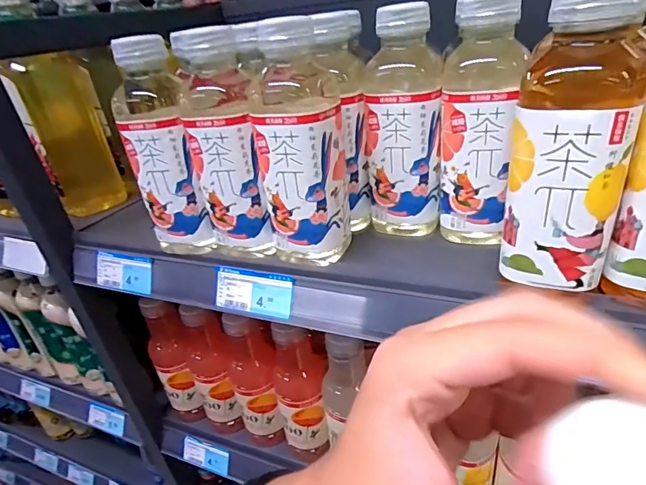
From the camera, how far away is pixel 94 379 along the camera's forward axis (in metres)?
0.683

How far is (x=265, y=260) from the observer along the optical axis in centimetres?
39.2

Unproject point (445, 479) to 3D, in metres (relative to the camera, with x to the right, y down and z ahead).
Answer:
(0.042, 0.080, 0.138)

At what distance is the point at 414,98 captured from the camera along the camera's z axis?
0.338 m

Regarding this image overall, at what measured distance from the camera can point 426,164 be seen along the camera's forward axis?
36.1 cm

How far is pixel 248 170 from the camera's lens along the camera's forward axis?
35.8 cm

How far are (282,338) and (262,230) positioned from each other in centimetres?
15.1

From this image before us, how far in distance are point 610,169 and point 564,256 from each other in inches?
2.26

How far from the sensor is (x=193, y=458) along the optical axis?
1.976ft

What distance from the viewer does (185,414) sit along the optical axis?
24.31 inches

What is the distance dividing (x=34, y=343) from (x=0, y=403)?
0.479 meters

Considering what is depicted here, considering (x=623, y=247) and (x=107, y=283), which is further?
(x=107, y=283)

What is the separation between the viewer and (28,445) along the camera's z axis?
104.4cm

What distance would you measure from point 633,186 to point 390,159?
178mm

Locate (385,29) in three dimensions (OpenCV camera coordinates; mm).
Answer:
(50, -166, 342)

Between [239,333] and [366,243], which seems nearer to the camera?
[366,243]

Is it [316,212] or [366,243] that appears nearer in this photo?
[316,212]

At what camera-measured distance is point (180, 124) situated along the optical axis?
0.367m

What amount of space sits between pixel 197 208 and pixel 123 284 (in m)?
0.134

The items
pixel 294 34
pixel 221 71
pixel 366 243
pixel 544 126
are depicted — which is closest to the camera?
pixel 544 126

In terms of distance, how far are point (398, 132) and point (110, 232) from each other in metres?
0.378

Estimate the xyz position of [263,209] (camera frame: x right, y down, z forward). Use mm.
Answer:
(-52, -28, 376)

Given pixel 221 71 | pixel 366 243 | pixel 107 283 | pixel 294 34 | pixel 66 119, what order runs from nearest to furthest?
pixel 294 34 → pixel 221 71 → pixel 366 243 → pixel 107 283 → pixel 66 119
